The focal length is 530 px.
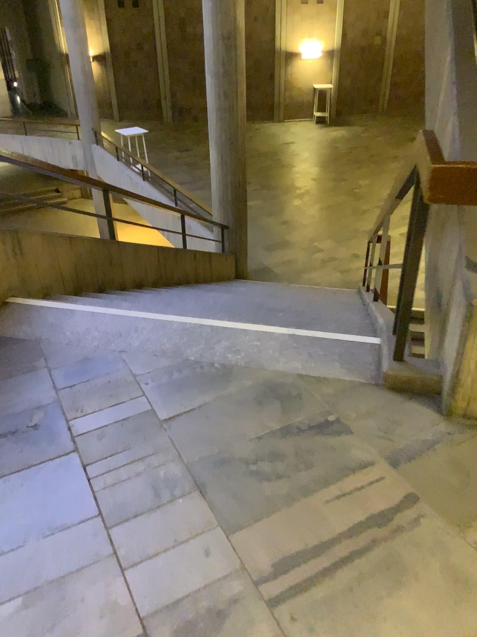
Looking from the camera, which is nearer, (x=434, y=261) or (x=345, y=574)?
(x=345, y=574)

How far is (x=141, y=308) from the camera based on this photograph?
9.34ft

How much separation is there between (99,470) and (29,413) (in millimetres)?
435

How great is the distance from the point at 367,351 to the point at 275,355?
41cm

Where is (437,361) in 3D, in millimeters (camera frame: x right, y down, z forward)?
(825, 203, 2170)

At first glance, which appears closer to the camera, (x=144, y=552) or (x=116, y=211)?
(x=144, y=552)

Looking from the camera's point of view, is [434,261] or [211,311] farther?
[211,311]

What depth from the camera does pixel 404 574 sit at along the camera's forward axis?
4.69 feet

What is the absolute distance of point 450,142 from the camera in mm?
2428

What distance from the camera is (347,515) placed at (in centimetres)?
160

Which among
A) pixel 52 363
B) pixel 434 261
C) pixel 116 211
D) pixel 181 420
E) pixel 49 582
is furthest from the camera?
pixel 116 211

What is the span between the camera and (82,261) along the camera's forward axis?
350cm

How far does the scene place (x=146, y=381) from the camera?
7.09ft

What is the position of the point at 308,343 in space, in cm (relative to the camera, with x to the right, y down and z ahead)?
(32, 14, 236)

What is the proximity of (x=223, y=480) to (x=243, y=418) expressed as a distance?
0.30 metres

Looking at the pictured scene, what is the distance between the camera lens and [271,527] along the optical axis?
1562 millimetres

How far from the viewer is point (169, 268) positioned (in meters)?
4.69

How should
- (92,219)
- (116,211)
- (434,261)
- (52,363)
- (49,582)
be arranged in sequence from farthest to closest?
(116,211)
(92,219)
(434,261)
(52,363)
(49,582)

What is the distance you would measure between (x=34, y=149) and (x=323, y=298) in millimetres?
2166

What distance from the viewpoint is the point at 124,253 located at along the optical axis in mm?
4102

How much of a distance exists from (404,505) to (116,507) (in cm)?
89

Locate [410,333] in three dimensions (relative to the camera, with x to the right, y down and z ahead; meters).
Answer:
(0.77, 0.10, 2.35)

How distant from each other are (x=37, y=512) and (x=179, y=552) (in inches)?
18.4
